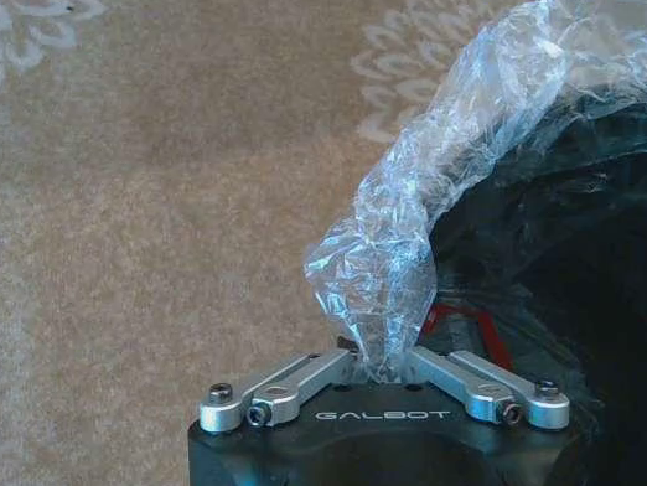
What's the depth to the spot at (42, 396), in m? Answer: The depth is 0.421 m.
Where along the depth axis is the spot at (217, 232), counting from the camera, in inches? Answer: 19.5 in, roughly.
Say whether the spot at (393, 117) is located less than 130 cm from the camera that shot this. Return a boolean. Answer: True
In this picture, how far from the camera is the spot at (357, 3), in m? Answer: I'd estimate 0.641 m.
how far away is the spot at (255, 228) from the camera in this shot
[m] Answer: Depth: 0.502 m.
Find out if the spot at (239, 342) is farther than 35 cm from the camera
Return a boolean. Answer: True
